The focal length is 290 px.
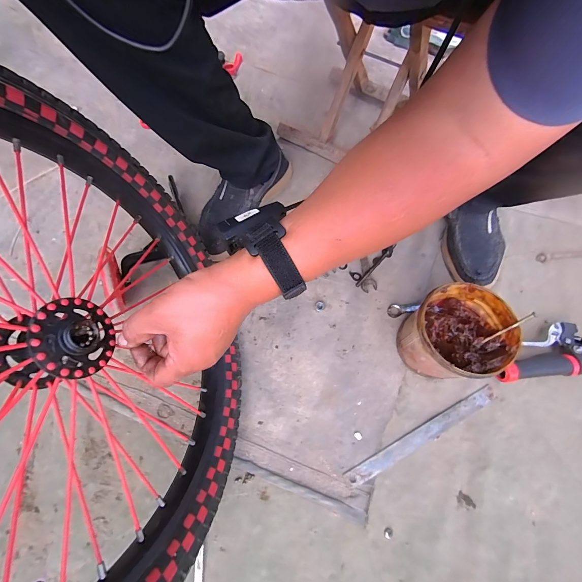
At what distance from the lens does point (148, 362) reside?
264 mm

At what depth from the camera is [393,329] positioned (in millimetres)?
503

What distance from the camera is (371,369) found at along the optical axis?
472 millimetres

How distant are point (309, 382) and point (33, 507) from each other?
422 mm

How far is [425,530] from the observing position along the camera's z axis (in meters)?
0.39

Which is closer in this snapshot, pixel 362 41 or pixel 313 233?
pixel 313 233

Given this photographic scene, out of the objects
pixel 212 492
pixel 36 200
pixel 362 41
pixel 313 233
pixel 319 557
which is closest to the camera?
pixel 313 233

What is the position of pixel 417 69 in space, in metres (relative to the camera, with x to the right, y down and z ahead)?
(0.217, -0.379, 0.493)

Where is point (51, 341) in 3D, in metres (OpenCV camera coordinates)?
(-0.188, 0.039, 0.225)

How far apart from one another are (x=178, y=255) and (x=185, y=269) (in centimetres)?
2.3

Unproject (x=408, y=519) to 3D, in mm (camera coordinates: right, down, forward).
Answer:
(160, 310, 392)

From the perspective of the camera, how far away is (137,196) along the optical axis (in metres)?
0.37

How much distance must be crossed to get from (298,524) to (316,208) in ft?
1.35

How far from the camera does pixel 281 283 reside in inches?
9.39

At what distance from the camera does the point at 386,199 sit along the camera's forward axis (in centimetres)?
21.3

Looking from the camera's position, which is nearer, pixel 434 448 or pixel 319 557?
pixel 319 557

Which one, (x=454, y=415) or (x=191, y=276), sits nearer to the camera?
(x=191, y=276)

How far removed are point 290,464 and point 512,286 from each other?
19.46 inches

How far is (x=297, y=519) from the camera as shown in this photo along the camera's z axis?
1.280 ft

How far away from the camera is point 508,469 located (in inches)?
16.18

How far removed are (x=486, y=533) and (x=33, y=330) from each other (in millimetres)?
560

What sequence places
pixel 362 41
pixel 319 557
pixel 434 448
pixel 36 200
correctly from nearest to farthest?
pixel 319 557 → pixel 434 448 → pixel 362 41 → pixel 36 200

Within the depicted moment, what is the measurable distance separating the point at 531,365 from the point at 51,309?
0.66 m
